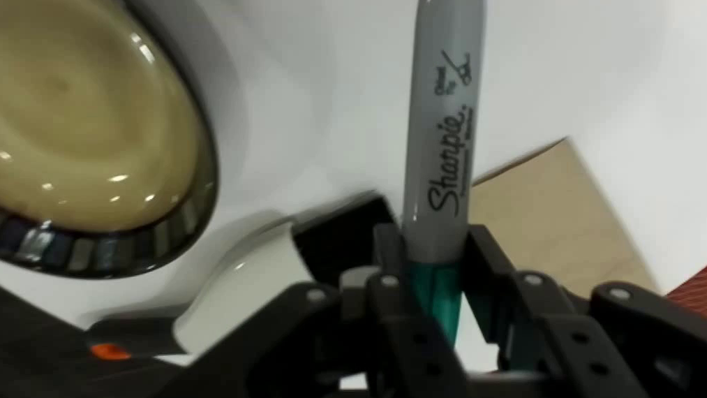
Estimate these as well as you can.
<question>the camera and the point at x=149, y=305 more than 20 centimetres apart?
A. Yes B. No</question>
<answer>A</answer>
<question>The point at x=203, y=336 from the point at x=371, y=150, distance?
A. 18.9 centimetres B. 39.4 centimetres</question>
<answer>A</answer>
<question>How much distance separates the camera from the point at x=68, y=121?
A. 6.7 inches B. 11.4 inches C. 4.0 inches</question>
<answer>B</answer>
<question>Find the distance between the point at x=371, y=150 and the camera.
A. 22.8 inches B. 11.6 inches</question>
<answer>B</answer>
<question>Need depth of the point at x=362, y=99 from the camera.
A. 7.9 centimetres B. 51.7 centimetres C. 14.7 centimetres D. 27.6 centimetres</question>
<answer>D</answer>
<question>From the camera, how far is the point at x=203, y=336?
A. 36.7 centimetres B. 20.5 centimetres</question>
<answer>A</answer>
